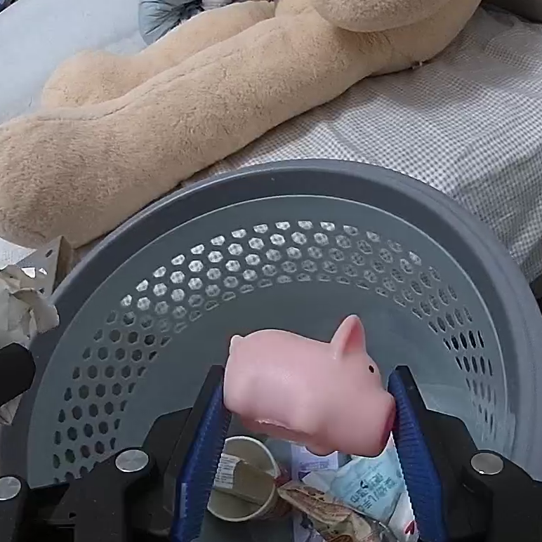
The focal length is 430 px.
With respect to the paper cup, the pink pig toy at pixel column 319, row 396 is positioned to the right in the frame.
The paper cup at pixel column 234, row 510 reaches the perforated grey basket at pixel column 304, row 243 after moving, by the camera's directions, 2.1 in right, 7.8 in up and 1.1 in back.
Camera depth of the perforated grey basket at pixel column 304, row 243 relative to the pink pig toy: farther.
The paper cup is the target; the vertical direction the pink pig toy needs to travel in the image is down.
